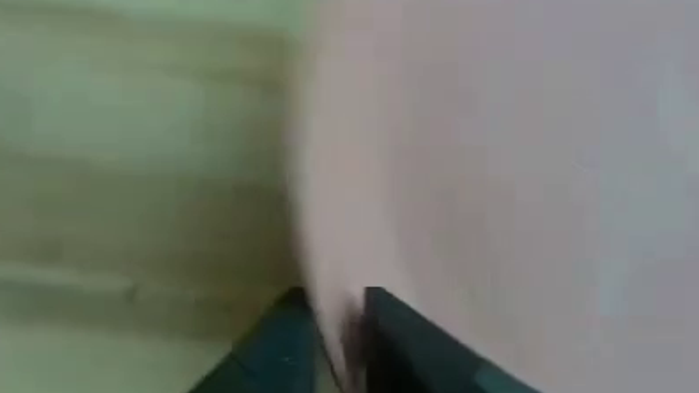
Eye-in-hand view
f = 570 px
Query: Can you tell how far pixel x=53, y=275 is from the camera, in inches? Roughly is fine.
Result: approx. 5 in
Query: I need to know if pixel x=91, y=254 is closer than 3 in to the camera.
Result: no
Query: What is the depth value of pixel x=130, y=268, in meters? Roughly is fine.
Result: approx. 0.12 m
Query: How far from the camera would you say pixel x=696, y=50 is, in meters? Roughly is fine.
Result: approx. 0.14 m
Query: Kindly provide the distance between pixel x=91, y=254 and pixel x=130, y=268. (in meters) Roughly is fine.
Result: approx. 0.01 m
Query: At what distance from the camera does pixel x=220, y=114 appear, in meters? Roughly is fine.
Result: approx. 0.12 m
